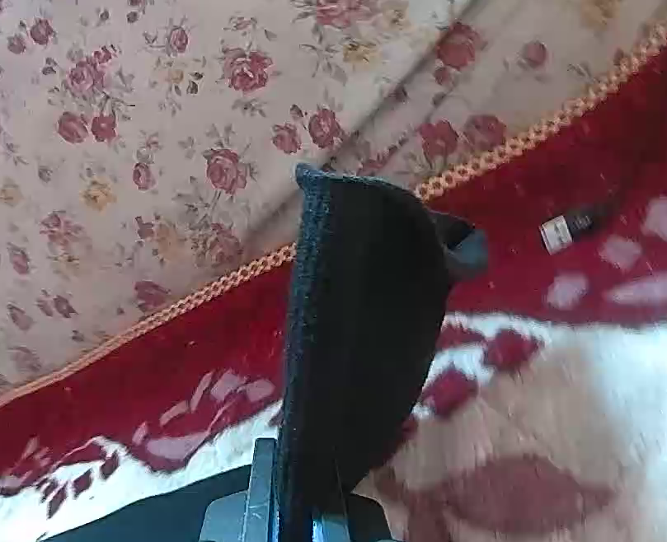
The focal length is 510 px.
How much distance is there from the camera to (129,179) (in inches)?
12.63

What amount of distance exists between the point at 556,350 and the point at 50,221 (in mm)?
358

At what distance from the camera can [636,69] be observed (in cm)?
21.6

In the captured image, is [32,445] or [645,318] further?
[32,445]

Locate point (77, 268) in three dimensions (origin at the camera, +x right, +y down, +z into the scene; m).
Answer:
(-0.197, -0.006, 0.360)

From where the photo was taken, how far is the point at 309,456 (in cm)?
9.1

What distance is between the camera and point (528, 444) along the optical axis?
0.160 m

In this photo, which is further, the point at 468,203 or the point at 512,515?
the point at 468,203

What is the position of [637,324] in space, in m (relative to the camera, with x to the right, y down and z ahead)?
(0.115, 0.017, 0.166)

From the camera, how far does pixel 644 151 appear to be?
0.213m

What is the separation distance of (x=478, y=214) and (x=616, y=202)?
7.3cm

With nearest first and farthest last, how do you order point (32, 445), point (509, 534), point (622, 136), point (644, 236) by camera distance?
point (509, 534) < point (644, 236) < point (622, 136) < point (32, 445)

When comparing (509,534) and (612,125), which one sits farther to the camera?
(612,125)

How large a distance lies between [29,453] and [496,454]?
461 millimetres

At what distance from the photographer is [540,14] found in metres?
0.222

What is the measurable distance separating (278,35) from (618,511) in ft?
0.903

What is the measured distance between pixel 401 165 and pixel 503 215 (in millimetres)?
64

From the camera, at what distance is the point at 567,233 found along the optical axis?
21.6 centimetres

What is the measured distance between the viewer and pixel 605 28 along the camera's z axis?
0.708ft

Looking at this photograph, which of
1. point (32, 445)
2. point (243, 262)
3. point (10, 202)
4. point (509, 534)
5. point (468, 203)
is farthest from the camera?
point (32, 445)

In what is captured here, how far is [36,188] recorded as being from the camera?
34.8cm

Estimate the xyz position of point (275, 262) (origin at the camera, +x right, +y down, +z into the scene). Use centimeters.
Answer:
(-3.6, -0.5, 31.6)

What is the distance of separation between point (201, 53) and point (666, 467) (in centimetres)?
30.8
